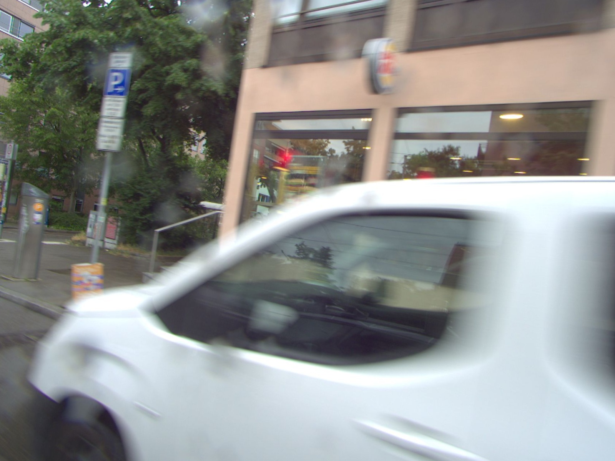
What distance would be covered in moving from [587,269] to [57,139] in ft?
95.0

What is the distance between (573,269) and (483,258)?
11.9 inches

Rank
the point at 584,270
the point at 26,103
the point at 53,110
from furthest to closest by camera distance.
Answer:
the point at 26,103
the point at 53,110
the point at 584,270

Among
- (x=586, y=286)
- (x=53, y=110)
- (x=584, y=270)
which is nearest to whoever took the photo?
(x=586, y=286)

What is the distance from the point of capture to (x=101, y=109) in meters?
5.85

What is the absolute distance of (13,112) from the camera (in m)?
23.2

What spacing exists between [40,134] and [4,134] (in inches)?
194

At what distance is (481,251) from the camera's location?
1.04 metres

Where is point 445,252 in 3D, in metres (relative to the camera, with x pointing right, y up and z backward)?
(0.41, -0.06, -1.13)

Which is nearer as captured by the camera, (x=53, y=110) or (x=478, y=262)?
(x=478, y=262)

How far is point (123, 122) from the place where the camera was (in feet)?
19.1

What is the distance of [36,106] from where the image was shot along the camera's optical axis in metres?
23.5

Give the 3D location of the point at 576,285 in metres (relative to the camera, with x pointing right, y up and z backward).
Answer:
(0.80, -0.16, -1.14)

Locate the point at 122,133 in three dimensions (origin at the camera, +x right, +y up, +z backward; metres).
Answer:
(-2.83, 1.43, -5.78)

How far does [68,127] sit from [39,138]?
6.65 feet

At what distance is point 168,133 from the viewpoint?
42.9 ft

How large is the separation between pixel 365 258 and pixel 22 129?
29.4 meters

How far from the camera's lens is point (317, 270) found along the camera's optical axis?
2.23m

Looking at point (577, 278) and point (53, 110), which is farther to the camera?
point (53, 110)

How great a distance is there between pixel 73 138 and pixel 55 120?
1.76m

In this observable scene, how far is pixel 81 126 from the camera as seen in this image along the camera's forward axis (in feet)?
80.6

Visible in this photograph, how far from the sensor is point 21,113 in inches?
923

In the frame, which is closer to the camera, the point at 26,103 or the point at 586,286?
the point at 586,286
